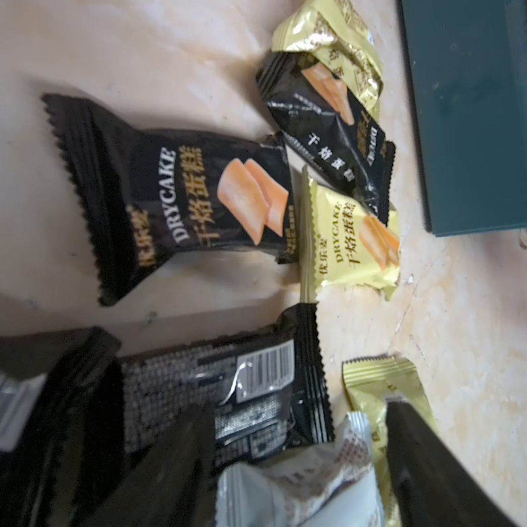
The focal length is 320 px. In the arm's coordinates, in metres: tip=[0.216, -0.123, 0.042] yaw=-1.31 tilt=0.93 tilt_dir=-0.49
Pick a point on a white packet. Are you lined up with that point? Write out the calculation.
White packet: at (319, 488)
Spot straight below the gripper: (255, 402)
Offset right in the image ≈ 0.020 m
Offset up in the image ≈ -0.029 m
Image right, in the arm's axes = (cos(yaw), sin(yaw)) = (cos(-1.31), sin(-1.31)) = (0.258, -0.966)
Image up, in the arm's axes = (-sin(yaw), cos(yaw)) = (0.966, 0.258)
Move = offset right · image right + offset up · image up = 0.020 · (0.258, -0.966) + (-0.029) · (0.966, 0.258) = (-0.023, -0.027) m
Target = tip + move = (0.216, -0.123) + (-0.023, -0.027) = (0.193, -0.150) m
Length of the move = √((-0.023)² + (-0.027)²) = 0.035 m
Lined up (within 0.02 m)? 0.035 ≥ 0.02, so no
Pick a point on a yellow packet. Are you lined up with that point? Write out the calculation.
Yellow packet: at (379, 380)
Spot straight below the gripper: (255, 402)
Offset right in the image ≈ 0.085 m
Offset up in the image ≈ -0.008 m, ignoring height (the point only appears above the landing spot because of the viewpoint)
Image right, in the arm's axes = (cos(yaw), sin(yaw)) = (cos(-1.31), sin(-1.31)) = (0.258, -0.966)
Image up, in the arm's axes = (-sin(yaw), cos(yaw)) = (0.966, 0.258)
Move = offset right · image right + offset up · image up = 0.085 · (0.258, -0.966) + (-0.008) · (0.966, 0.258) = (0.014, -0.084) m
Target = tip + move = (0.216, -0.123) + (0.014, -0.084) = (0.230, -0.207) m
Length of the move = √(0.014² + (-0.084)²) = 0.085 m
Lined up (within 0.02 m)? 0.085 ≥ 0.02, so no
